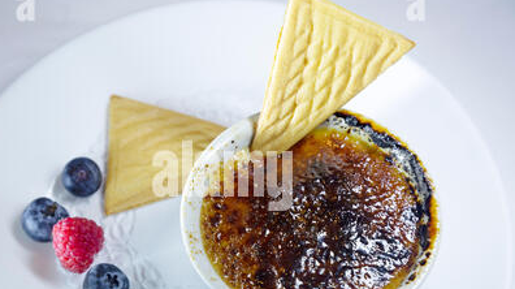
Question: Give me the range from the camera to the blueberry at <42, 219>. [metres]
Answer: The camera is 0.344 m from the blueberry at <42, 219>.

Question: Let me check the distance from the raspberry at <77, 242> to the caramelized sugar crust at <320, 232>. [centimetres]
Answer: roughly 8.7 cm

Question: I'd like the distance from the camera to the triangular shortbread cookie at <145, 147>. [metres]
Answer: Estimated at 0.367 m.

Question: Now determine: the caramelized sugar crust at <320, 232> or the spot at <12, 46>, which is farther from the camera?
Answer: The spot at <12, 46> is further away.

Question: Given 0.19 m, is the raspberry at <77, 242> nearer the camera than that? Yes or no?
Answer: no

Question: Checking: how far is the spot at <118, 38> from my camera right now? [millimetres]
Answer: Roughly 385 mm.

